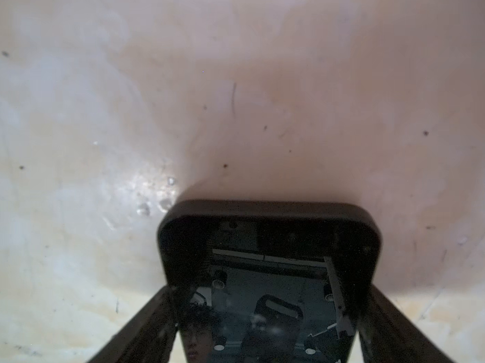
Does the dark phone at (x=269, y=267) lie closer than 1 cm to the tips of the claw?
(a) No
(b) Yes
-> (a) No
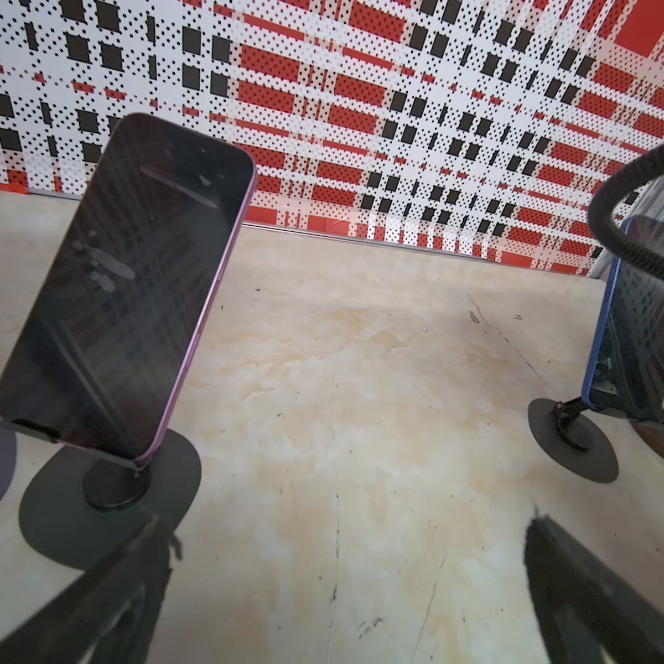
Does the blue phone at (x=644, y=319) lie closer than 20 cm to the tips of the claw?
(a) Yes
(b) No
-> (b) No
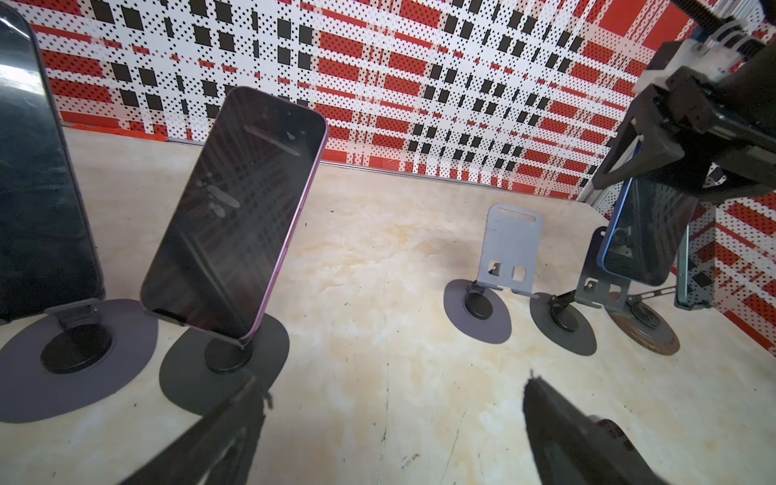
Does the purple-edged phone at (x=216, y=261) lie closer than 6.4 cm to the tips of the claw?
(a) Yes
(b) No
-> (b) No
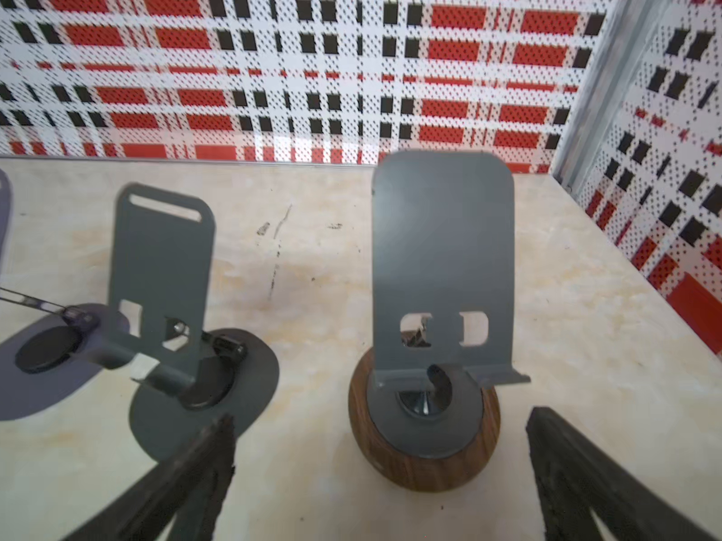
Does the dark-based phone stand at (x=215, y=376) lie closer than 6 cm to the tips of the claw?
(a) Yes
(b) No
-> (b) No
